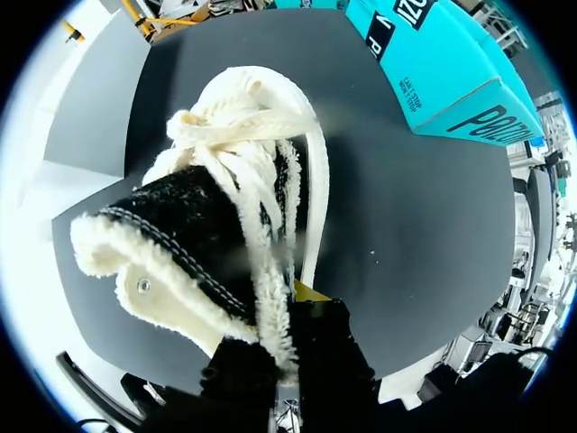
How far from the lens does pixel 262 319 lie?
0.07 m

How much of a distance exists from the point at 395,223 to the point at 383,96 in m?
0.17

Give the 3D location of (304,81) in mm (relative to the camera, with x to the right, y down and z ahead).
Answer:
(18, -163, 192)

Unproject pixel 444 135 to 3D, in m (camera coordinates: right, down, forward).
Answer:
(0.227, -0.116, 0.193)

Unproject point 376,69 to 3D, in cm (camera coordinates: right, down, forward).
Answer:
(12.6, -21.0, 19.5)

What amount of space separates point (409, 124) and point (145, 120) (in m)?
0.36

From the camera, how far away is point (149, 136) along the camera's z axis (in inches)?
7.28

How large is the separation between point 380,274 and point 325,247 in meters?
0.08

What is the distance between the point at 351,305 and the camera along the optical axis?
0.19 meters

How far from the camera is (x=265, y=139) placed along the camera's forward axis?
9.5 centimetres

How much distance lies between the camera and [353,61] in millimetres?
194

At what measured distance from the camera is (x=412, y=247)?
0.641 ft

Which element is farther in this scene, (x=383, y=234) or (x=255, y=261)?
(x=383, y=234)

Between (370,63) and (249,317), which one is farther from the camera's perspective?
(370,63)

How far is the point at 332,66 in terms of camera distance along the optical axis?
0.19 m

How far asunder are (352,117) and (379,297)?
21.4 cm

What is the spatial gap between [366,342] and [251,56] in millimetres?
413

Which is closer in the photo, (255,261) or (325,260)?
(255,261)

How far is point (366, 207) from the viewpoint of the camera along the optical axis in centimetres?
19.3

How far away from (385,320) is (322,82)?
0.31m

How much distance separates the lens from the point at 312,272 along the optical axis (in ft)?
0.56
